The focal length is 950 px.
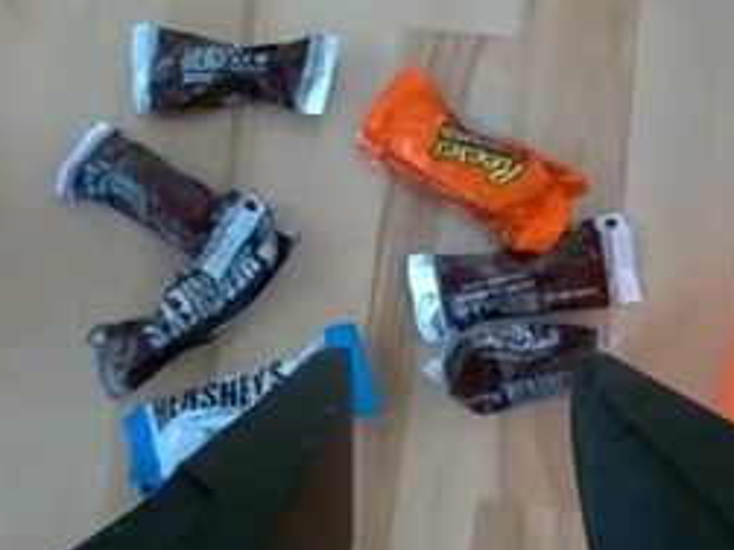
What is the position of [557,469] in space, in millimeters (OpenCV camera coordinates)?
(67, 68, 335)

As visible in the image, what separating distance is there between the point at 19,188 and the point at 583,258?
0.675 ft

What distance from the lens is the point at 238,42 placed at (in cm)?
34.6

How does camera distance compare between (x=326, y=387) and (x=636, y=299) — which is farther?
(x=636, y=299)

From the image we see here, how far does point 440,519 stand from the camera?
0.336 meters

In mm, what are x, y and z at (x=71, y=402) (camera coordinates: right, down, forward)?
(-106, 45, 344)

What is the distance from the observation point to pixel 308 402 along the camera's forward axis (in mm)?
91

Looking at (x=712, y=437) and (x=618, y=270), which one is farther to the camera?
(x=618, y=270)

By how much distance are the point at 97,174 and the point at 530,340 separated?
0.161 meters

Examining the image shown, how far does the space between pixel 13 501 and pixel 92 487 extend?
0.095ft

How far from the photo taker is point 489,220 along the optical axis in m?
0.325

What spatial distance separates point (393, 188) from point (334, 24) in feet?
0.212

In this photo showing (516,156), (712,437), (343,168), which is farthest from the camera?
(343,168)

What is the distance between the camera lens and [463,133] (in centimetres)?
32.4

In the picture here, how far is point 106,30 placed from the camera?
349mm

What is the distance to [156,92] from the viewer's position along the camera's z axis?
335 millimetres

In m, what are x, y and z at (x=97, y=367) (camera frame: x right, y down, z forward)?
(-0.093, 0.031, 0.329)

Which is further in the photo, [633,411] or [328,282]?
[328,282]

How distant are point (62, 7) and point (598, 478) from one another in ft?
1.026

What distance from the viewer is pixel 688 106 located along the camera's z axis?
33.8 centimetres

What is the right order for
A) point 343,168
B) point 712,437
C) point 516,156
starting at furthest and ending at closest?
1. point 343,168
2. point 516,156
3. point 712,437

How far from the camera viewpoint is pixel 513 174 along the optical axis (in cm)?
31.9

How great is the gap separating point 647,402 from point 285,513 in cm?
4.0
